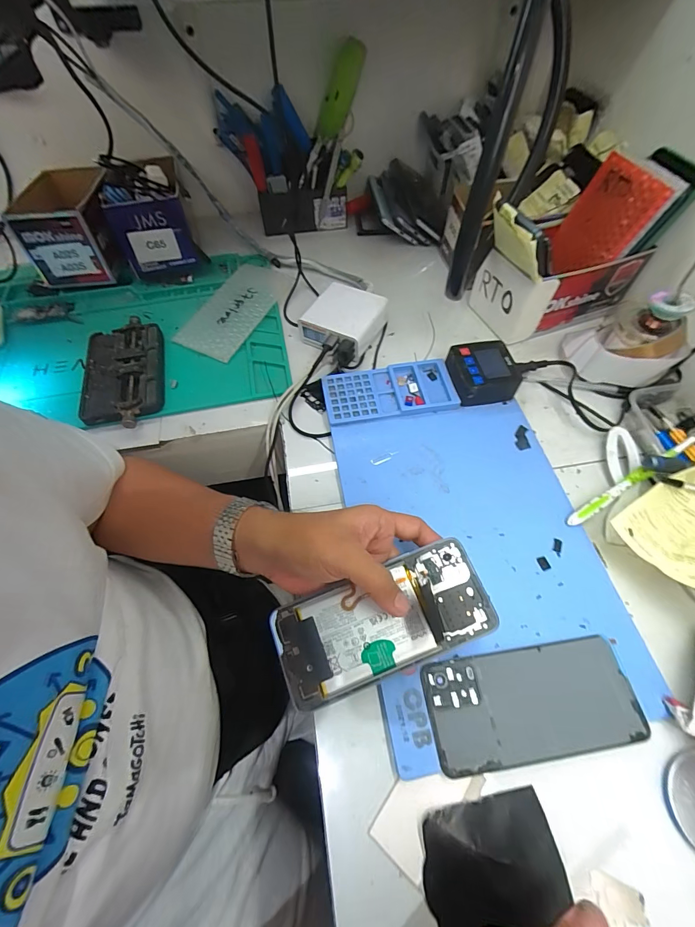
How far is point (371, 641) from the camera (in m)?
0.282
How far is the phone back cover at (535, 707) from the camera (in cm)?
29.0
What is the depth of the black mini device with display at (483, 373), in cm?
43.8
